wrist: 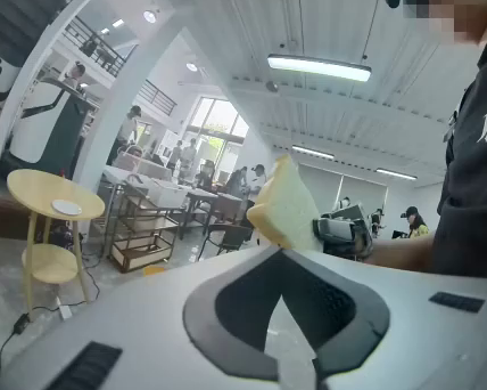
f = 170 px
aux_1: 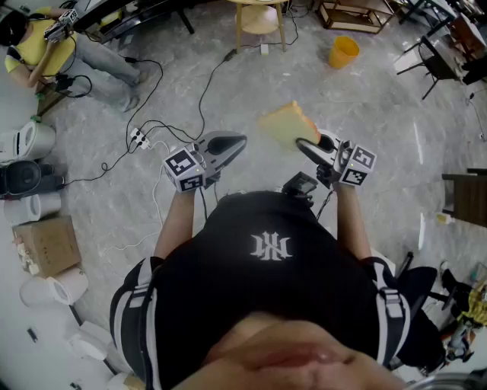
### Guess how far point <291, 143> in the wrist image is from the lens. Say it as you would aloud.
three hundred ninety-one centimetres

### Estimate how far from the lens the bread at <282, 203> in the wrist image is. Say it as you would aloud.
eighteen centimetres

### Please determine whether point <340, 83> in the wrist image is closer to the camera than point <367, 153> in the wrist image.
yes

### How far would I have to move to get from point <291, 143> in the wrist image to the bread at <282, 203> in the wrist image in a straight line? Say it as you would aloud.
four hundred nine centimetres

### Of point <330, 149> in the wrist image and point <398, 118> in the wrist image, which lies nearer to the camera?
point <398, 118> in the wrist image

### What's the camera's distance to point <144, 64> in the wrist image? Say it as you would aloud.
one hundred thirty-one centimetres

